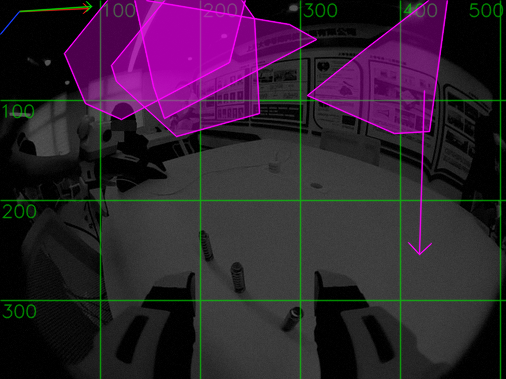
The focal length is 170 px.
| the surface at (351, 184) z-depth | 53.3 cm |
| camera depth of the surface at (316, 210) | 38.8 cm |
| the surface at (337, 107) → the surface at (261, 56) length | 159.6 cm |
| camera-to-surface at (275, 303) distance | 18.8 cm |
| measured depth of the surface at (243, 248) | 28.1 cm |
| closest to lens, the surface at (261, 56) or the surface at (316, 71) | The surface at (316, 71) |
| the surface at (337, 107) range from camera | 173.4 cm |
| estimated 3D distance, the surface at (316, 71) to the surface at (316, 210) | 223.9 cm |
